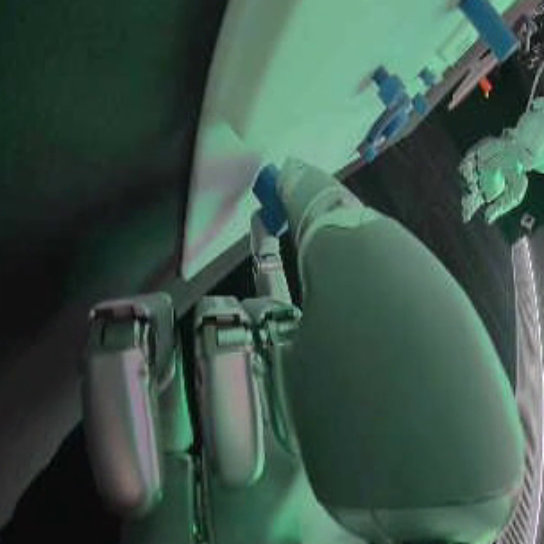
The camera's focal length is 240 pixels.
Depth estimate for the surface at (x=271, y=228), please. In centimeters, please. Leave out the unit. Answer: 14.4
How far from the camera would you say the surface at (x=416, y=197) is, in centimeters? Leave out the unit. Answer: 107.8
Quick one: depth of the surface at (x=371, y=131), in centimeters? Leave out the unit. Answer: 23.0
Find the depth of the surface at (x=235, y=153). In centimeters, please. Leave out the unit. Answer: 10.8
